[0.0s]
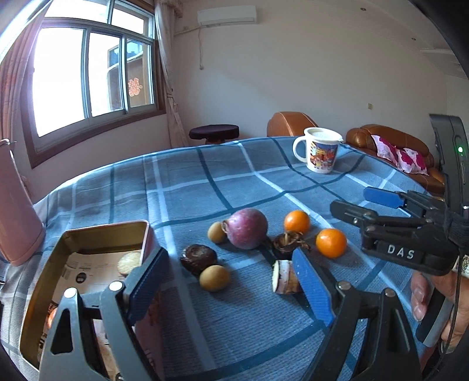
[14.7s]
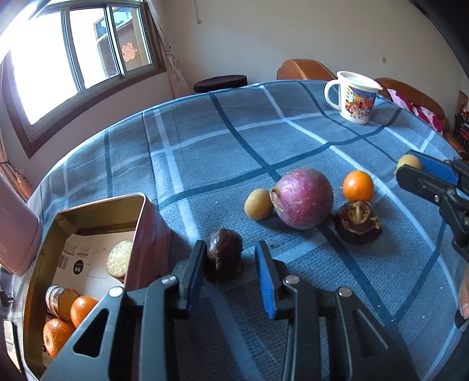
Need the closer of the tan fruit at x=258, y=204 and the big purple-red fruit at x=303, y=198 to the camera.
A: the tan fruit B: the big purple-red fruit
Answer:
B
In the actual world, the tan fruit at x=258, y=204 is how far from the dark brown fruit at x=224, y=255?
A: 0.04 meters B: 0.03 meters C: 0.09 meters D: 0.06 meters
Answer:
D
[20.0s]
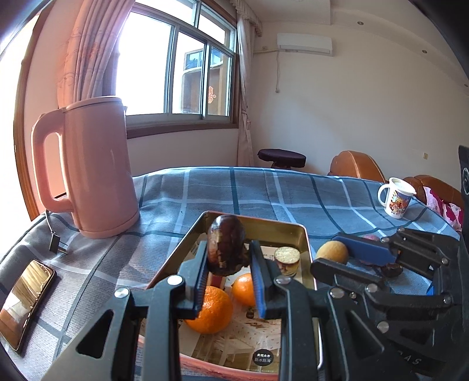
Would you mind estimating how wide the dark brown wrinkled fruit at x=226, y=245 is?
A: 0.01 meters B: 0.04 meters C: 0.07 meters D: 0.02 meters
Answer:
D
